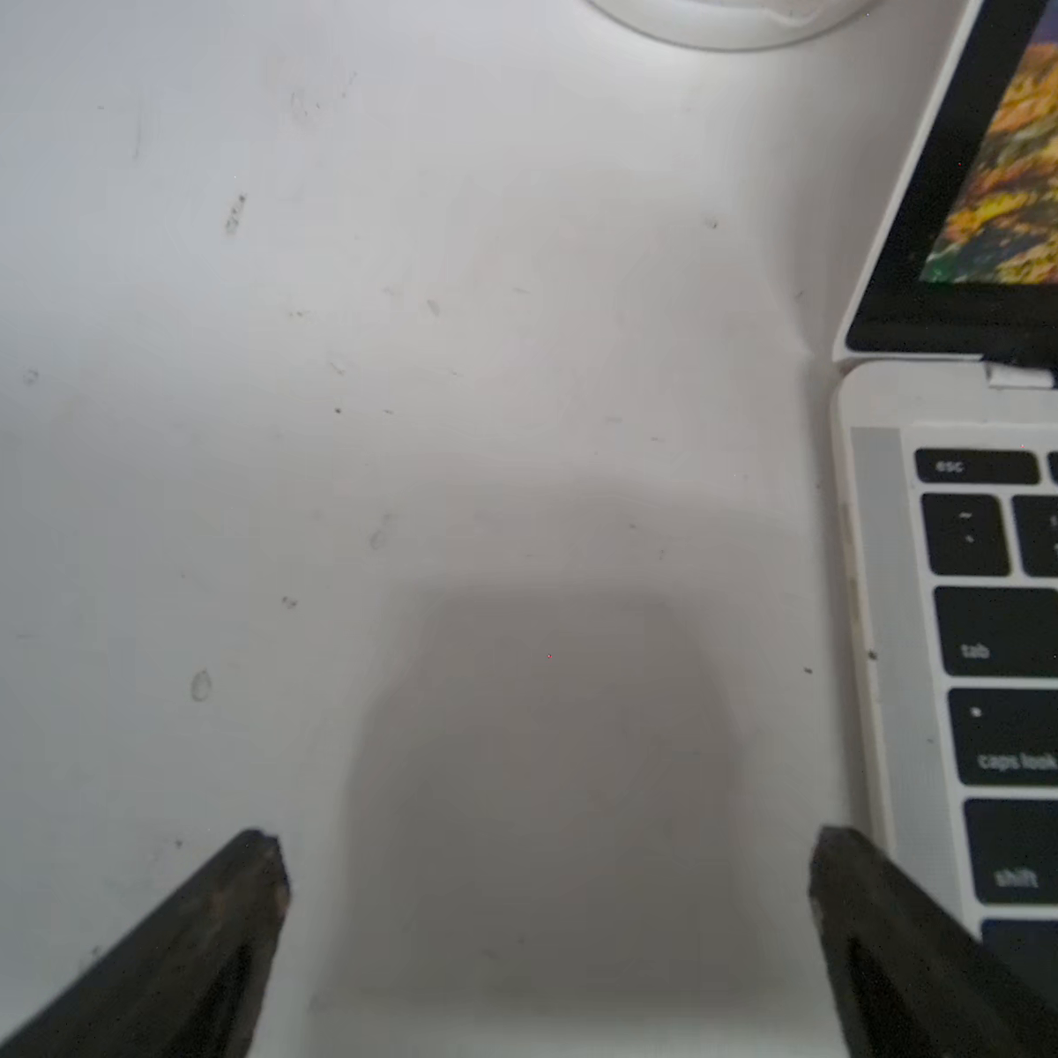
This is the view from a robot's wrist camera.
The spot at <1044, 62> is 0.058 meters above the table.
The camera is 0.132 meters above the table.
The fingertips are 0.027 meters off the table.
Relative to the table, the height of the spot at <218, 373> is 0.000 meters.
